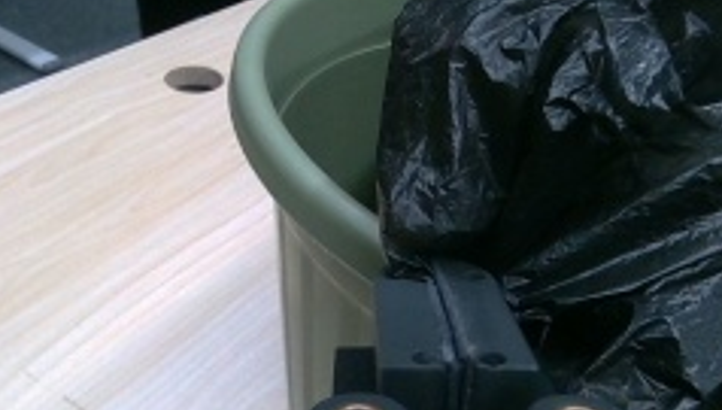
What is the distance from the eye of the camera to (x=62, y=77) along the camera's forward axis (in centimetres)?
55.9

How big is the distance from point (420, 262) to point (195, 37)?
22.92 inches

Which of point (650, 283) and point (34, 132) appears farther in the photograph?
point (34, 132)

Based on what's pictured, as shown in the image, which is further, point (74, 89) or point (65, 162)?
point (74, 89)

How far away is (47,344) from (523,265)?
0.997 ft

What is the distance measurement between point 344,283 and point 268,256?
0.847 feet

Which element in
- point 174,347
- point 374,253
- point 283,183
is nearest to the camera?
point 374,253

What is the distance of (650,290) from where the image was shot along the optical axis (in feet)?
0.339

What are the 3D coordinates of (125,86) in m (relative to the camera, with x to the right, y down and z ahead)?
(-0.194, -0.097, 0.559)

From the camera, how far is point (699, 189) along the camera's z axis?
0.107m

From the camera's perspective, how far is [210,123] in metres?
0.529

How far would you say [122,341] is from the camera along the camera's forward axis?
34.8 centimetres

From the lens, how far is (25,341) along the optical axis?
340 mm

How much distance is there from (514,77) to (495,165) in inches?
0.59

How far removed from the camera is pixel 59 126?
1.648 feet

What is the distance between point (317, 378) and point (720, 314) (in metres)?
0.125

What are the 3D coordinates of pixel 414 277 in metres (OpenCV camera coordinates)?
(0.009, 0.012, 0.110)

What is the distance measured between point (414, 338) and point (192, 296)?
0.314 meters

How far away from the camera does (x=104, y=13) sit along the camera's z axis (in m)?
2.261

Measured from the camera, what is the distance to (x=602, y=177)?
0.367 feet

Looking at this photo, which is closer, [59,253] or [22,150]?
[59,253]

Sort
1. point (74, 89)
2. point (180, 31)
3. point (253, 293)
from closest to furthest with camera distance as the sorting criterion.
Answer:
point (253, 293) < point (74, 89) < point (180, 31)

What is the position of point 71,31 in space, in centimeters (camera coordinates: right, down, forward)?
(-90.7, -53.7, 212.9)
